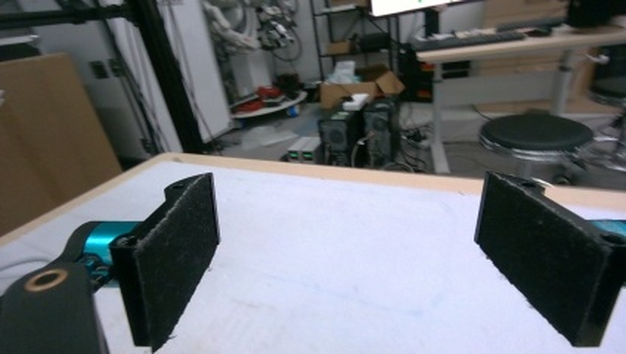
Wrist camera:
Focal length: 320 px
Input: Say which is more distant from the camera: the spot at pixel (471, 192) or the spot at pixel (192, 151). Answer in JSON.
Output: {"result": "spot at pixel (192, 151)"}
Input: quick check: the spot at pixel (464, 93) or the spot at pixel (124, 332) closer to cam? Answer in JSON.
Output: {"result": "spot at pixel (124, 332)"}
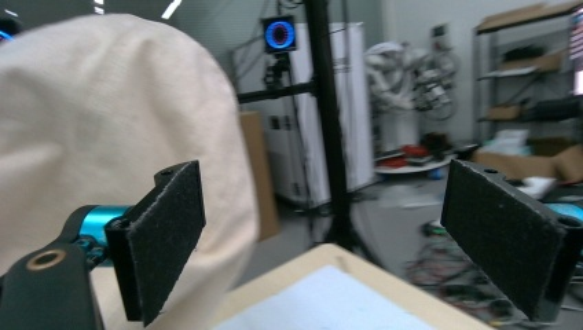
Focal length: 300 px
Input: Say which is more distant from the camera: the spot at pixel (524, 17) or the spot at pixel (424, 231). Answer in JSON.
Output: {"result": "spot at pixel (524, 17)"}
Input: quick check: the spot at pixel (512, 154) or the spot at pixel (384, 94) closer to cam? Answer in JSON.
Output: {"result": "spot at pixel (512, 154)"}
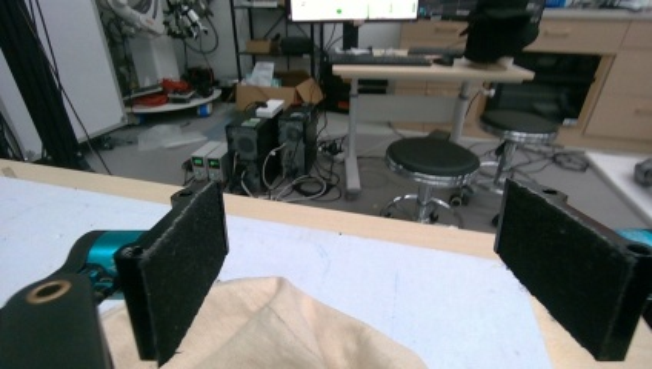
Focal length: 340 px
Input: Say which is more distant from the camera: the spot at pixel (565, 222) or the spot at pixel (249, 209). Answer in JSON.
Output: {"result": "spot at pixel (249, 209)"}
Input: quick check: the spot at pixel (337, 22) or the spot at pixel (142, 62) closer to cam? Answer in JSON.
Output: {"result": "spot at pixel (337, 22)"}
